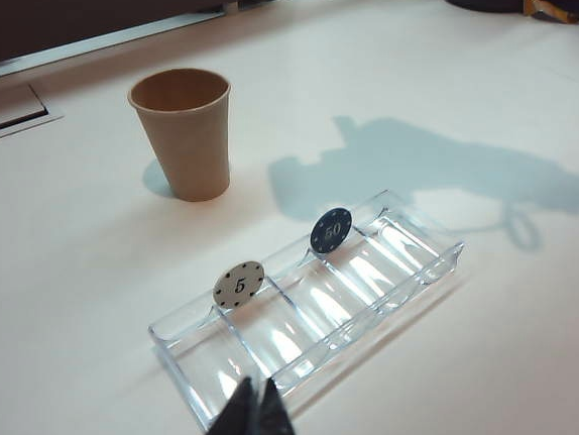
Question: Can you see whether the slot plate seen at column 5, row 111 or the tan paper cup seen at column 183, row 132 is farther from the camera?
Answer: The slot plate

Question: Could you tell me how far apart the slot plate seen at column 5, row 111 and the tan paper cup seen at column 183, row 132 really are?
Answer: Approx. 0.303 m

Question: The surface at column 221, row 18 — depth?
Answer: Approx. 0.714 m

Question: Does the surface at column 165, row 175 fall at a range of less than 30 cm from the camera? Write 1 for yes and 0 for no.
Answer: 0

